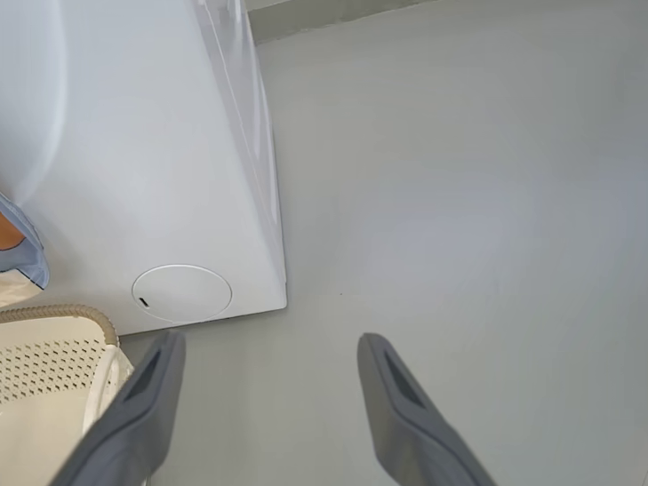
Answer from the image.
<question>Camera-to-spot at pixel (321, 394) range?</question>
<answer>about 0.432 m</answer>
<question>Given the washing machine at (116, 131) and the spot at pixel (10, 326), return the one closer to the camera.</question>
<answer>the washing machine at (116, 131)</answer>
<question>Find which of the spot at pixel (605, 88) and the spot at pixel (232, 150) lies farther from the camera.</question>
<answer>the spot at pixel (605, 88)</answer>
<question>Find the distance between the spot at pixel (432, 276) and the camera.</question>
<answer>about 0.515 m</answer>
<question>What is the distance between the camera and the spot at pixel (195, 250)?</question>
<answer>about 0.398 m</answer>
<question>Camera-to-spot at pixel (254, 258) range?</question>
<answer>about 0.418 m</answer>
